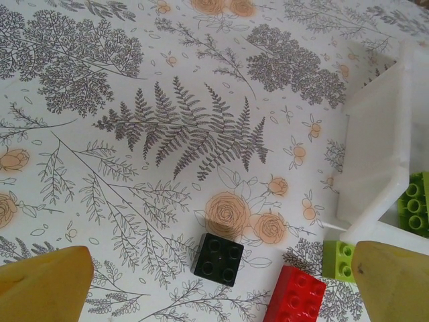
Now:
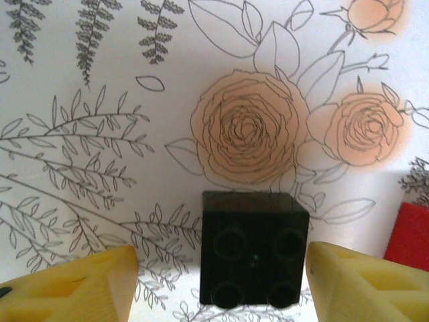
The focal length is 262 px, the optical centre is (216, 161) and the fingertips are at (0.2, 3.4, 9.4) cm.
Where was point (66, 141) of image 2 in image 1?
[157, 197]
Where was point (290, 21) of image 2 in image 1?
[249, 182]
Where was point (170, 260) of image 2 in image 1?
[178, 262]
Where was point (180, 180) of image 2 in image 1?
[195, 226]
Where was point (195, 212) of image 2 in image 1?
[196, 243]
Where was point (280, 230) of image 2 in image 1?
[232, 247]
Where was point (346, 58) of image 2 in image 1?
[266, 200]
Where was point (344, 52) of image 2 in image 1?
[266, 197]
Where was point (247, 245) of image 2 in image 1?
[220, 249]
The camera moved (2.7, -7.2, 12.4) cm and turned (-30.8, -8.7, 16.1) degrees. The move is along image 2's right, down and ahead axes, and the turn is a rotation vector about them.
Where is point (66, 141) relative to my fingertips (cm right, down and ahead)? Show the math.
Same point in image 1: (157, 197)
Lens distortion: small
Corrected for the turn = (157, 197) rotated by (30.8, 8.7, -16.1) degrees = (188, 63)
Disparity in x = 188 − 66 = 122 px
Pixels from centre = 188 − 216 = -28 px
Depth = (focal length × move right − pixels from centre × move ahead) ÷ disparity = (262 × 2.7 − (-28) × 12.4) ÷ 122 = (707.4 − (-347.2)) ÷ 122 = 1054.6 ÷ 122 = 8.6 cm
Right of the camera = (x − centre x) × depth ÷ focal length = (66 − 216) × 8.6 ÷ 262 = -4.9 cm
Down from the camera = (y − centre y) × depth ÷ focal length = (141 − 161) × 8.6 ÷ 262 = -0.7 cm
Offset = (right, down, depth) − fingertips = (-4.9, -0.7, 8.6) − (0.2, 3.4, 9.4) = (-5.1, -4.1, -0.8) cm
Between the fingers? no
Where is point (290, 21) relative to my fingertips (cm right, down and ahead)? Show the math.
Same point in image 1: (249, 182)
Lens distortion: small
Corrected for the turn = (249, 182) rotated by (30.8, 8.7, -16.1) degrees = (281, 13)
Disparity in x = 281 − 290 = -9 px, too small to triangulate
Estimated depth ≈ 8.4 cm
Right of the camera = (x − centre x) × depth ÷ focal length = (290 − 216) × 8.4 ÷ 262 = 2.4 cm
Down from the camera = (y − centre y) × depth ÷ focal length = (21 − 161) × 8.4 ÷ 262 = -4.5 cm
Offset = (right, down, depth) − fingertips = (2.4, -4.5, 8.4) − (0.2, 3.4, 9.4) = (2.2, -7.9, -1.0) cm
Between the fingers? no
